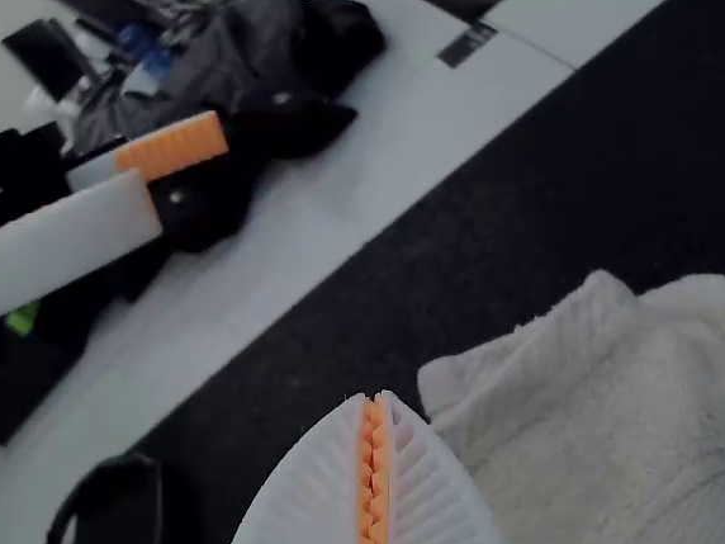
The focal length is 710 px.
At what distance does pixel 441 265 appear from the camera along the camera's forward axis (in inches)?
12.75

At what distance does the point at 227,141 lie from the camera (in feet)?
1.851

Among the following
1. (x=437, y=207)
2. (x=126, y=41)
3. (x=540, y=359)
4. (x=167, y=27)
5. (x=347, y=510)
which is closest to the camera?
(x=347, y=510)

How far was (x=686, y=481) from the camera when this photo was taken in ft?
0.481

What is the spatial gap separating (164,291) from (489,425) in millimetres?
500

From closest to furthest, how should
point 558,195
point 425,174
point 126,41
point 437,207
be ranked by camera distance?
1. point 558,195
2. point 437,207
3. point 425,174
4. point 126,41

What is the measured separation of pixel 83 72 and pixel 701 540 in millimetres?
2499

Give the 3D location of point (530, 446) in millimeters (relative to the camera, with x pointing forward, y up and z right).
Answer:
(186, -48, 47)

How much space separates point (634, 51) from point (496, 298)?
157mm

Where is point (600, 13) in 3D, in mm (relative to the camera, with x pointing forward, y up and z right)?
(395, 167, 152)

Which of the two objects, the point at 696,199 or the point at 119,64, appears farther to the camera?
the point at 119,64

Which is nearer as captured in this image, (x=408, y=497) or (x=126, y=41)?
(x=408, y=497)

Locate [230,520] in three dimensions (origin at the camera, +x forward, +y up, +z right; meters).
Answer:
(0.314, -0.119, -0.064)

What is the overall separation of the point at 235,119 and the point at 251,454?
300 mm

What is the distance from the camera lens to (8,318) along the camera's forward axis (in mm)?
665

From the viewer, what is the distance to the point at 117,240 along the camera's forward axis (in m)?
0.132

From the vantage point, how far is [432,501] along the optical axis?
0.111 meters

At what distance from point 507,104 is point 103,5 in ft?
6.216

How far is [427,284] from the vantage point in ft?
1.056

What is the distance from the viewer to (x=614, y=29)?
14.61 inches

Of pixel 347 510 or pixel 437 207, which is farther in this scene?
pixel 437 207

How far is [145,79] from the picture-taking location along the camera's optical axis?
1.360 m

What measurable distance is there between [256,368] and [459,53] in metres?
0.284
